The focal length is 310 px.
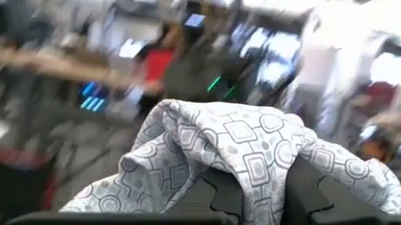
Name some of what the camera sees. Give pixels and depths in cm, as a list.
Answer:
- light blue garment (261, 158): 8.0 cm

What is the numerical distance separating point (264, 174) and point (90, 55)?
271.0 centimetres

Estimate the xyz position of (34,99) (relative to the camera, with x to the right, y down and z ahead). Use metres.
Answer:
(-1.240, -0.099, 2.400)

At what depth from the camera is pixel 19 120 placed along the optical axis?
2.379 metres

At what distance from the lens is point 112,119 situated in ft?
8.050

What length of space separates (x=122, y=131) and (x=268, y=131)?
8.057ft

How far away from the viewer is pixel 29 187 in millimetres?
2026

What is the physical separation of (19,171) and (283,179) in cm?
228.0

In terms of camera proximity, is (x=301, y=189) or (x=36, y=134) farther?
(x=36, y=134)

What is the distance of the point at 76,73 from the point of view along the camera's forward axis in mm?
2255

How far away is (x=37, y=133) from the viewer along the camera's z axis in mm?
2466

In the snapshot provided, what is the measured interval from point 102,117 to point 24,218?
8.322 feet

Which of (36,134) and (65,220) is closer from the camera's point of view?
(65,220)

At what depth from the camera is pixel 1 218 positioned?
6.726ft

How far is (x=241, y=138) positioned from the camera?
8.5cm

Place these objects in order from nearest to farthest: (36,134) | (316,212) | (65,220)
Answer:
(65,220) → (316,212) → (36,134)

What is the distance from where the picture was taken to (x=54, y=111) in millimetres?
2474

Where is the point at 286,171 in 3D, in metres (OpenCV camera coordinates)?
(0.021, 0.015, 0.077)
